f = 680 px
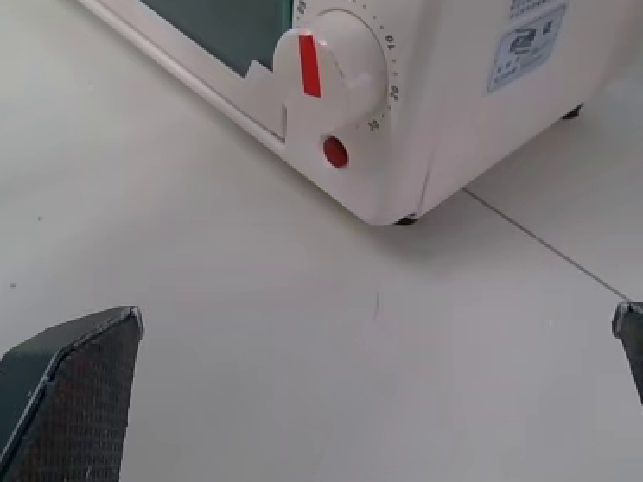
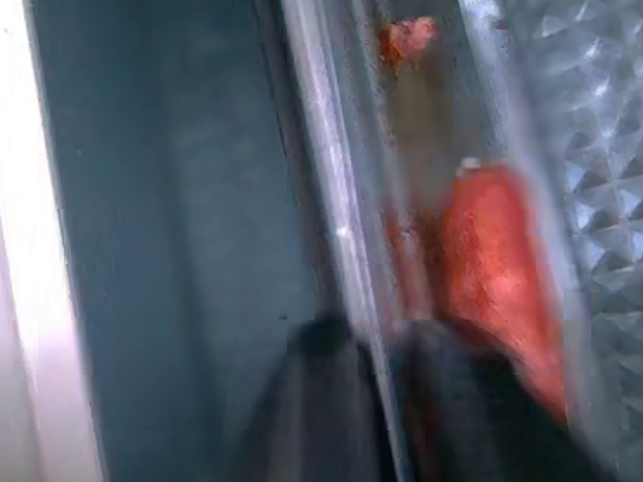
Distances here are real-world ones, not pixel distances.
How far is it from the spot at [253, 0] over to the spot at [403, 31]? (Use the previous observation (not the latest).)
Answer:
About 7.7 centimetres apart.
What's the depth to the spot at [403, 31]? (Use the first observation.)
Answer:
It's about 21.7 centimetres away.
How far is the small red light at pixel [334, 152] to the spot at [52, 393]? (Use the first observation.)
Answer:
Best guess: 20.5 centimetres.
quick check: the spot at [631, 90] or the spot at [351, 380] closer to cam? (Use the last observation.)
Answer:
The nearer one is the spot at [351, 380].
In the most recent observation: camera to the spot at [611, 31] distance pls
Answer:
Close to 23.8 centimetres.
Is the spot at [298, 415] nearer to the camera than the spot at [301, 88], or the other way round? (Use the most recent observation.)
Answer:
The spot at [298, 415], I think.
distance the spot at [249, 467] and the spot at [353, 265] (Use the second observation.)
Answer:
Somewhere around 3.3 centimetres.
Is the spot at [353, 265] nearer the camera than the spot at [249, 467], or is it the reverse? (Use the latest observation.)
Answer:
The spot at [249, 467].
